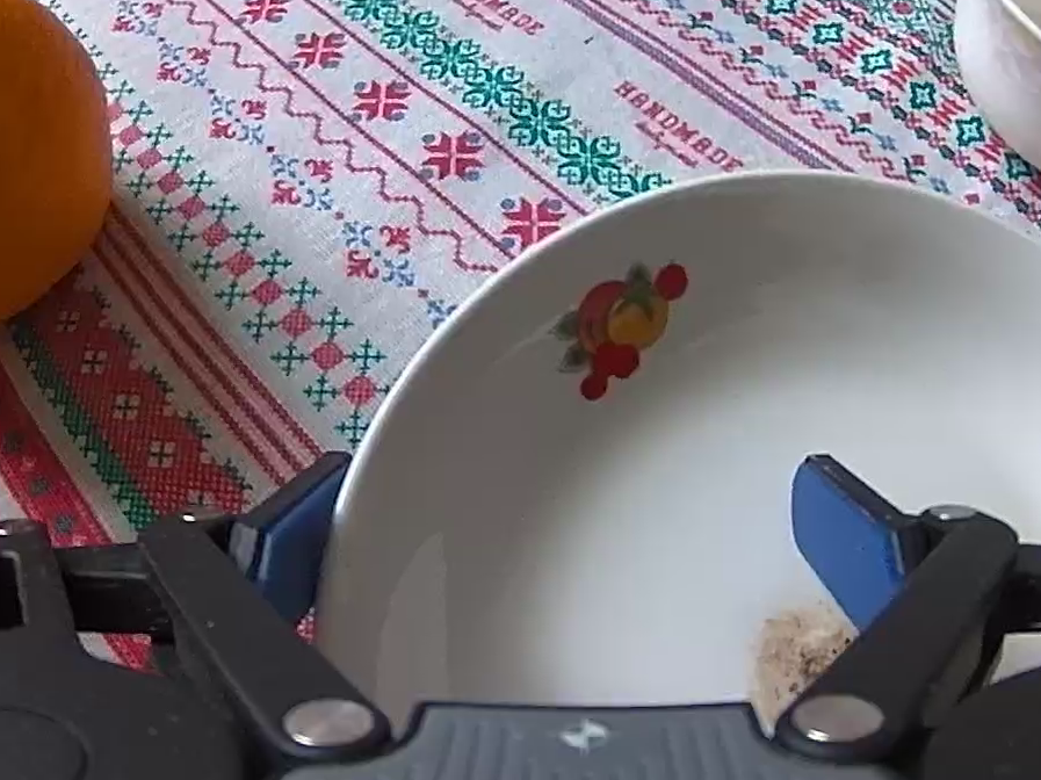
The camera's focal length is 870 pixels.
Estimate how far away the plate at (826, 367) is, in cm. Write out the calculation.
Actual size: about 8.3 cm
Opposite edges: (691, 185), (793, 615)
Size in the image = sqrt((793 - 691)^2 + (615 - 185)^2) = 442 px
Distance from the camera = focal length * actual size / size in the image = 870 * 8.3 / 442 = 16.3 cm
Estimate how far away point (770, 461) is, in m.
0.16
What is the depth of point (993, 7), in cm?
19.4
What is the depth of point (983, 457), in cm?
16.3
